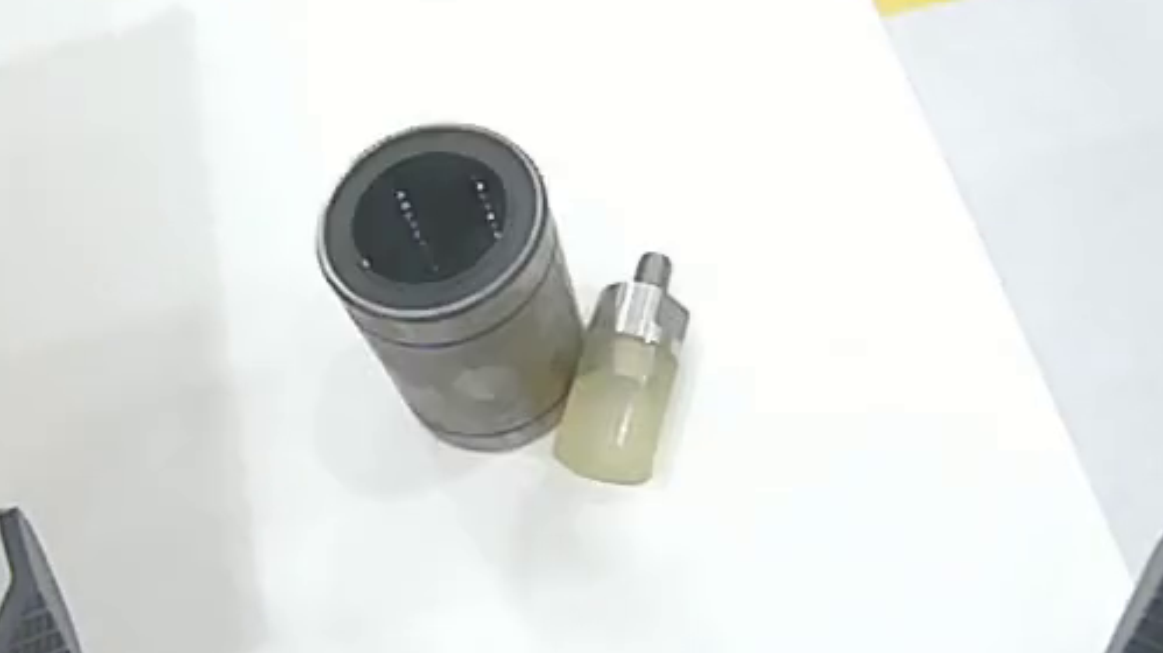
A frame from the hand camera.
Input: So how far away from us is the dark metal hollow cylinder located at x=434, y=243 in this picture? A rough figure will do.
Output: ~27 centimetres.
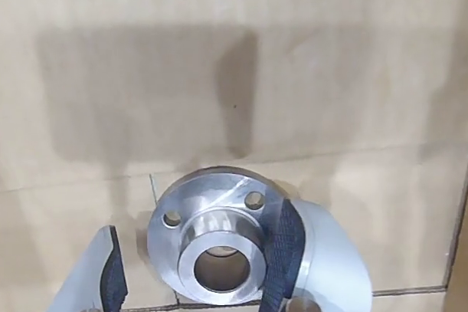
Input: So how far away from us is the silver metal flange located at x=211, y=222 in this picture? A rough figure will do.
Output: ~12 centimetres.
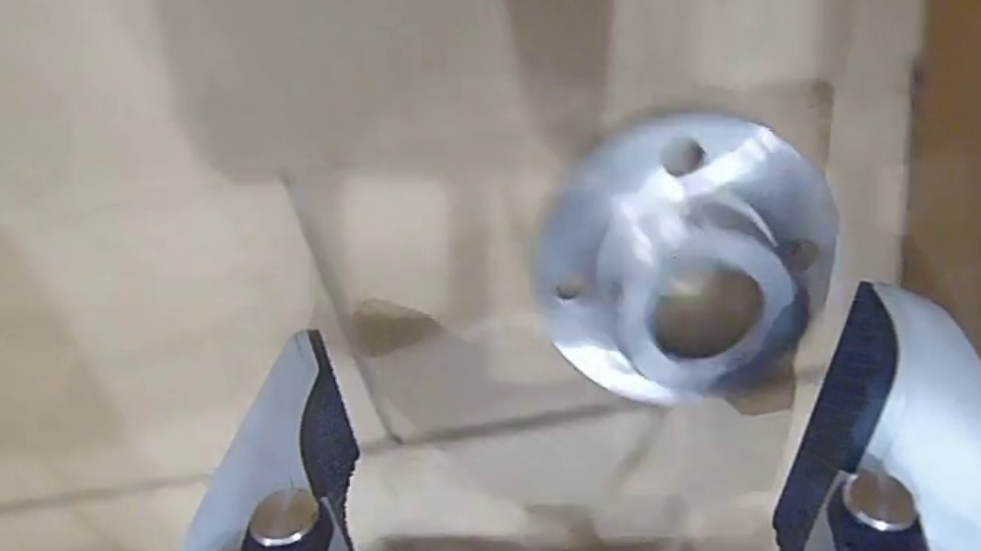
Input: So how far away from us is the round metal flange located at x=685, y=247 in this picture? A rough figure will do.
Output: ~13 centimetres.
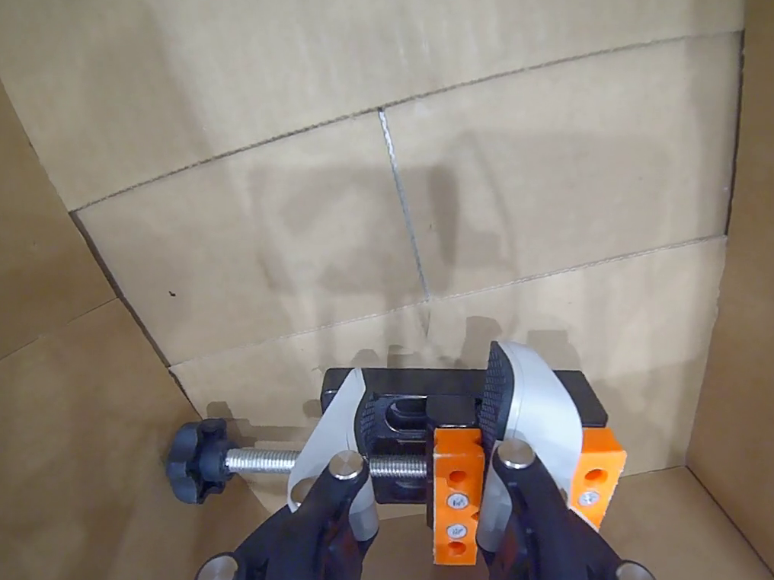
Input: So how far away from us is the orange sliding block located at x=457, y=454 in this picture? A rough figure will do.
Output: ~10 centimetres.
